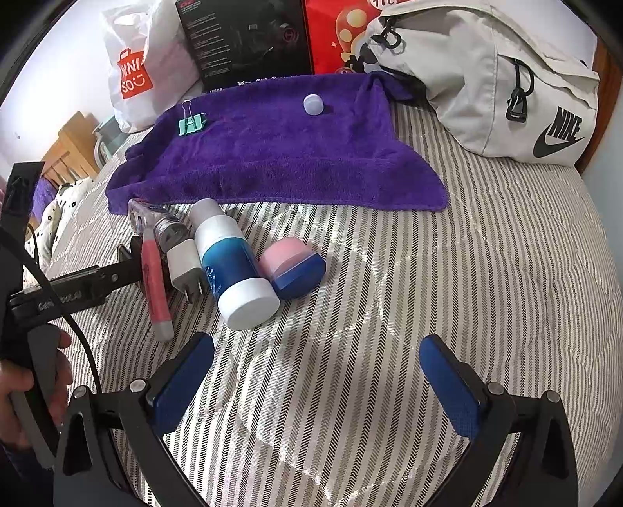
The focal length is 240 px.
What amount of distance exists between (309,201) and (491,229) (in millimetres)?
155

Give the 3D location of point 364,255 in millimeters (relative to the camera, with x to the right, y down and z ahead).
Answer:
(36, 1, 164)

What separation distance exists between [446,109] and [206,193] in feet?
0.869

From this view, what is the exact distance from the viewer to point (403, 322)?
0.137 metres

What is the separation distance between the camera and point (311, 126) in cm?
24.5

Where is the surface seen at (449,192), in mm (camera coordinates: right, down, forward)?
(121, -55, 183)

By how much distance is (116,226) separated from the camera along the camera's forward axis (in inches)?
9.09

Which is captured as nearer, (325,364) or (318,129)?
(325,364)

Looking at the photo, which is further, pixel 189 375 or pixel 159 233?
pixel 159 233

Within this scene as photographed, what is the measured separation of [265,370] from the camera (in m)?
0.134

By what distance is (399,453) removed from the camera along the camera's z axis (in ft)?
0.316

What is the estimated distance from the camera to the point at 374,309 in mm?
144

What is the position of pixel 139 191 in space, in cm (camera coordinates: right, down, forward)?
(-18.1, -6.7, 20.2)

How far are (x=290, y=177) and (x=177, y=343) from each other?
5.90 inches

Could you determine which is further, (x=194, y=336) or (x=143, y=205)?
(x=143, y=205)

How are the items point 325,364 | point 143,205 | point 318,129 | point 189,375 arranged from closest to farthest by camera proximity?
point 189,375 < point 325,364 < point 143,205 < point 318,129

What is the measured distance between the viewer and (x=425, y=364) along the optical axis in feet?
0.301

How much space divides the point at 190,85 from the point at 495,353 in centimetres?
56.2

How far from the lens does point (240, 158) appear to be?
0.764ft

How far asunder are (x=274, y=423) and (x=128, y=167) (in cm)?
33.2

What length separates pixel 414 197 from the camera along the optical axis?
171mm

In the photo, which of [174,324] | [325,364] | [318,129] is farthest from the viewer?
[318,129]

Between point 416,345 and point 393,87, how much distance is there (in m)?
0.296
